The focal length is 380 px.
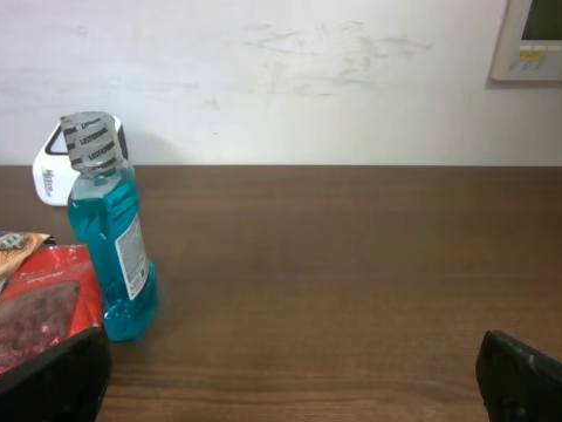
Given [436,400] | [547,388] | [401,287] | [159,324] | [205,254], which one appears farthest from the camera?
[205,254]

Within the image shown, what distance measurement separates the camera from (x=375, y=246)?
1.400 ft

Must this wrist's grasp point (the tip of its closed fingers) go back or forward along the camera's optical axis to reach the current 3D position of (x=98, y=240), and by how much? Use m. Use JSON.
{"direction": "forward", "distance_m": 0.169}

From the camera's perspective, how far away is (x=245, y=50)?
551 mm

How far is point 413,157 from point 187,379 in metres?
0.506

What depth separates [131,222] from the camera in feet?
0.916

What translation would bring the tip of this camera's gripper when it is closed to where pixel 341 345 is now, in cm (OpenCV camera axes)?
(4.7, 7.4, 21.1)

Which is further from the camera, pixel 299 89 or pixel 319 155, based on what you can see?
pixel 319 155

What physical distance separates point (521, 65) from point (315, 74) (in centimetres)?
31.2

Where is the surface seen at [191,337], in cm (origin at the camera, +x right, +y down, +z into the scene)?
(-7.3, 10.4, 31.5)

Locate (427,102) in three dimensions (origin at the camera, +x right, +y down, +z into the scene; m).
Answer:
(0.231, -0.170, 0.588)

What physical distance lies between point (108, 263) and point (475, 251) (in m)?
0.373

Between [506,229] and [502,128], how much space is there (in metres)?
0.232

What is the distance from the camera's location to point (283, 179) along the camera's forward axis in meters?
0.582

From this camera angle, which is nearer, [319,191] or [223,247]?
[223,247]

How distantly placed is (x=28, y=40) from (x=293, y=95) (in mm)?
385

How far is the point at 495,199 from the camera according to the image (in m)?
0.529

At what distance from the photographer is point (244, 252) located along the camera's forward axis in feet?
1.372

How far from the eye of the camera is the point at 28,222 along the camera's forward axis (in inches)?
18.65

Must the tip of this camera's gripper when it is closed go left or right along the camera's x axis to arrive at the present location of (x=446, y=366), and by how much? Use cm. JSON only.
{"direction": "right", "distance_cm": 12.5}

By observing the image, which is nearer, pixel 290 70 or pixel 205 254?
pixel 205 254

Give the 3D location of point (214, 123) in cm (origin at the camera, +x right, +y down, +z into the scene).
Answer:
(-10.4, -13.8, 60.4)

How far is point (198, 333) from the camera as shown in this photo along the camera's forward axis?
1.043 ft

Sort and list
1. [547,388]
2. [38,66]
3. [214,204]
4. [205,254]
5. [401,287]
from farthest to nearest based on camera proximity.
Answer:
[38,66], [214,204], [205,254], [401,287], [547,388]

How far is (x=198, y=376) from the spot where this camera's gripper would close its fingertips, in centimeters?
21.6

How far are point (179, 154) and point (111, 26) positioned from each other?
0.204 metres

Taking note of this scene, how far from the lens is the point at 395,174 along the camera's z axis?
60.6 centimetres
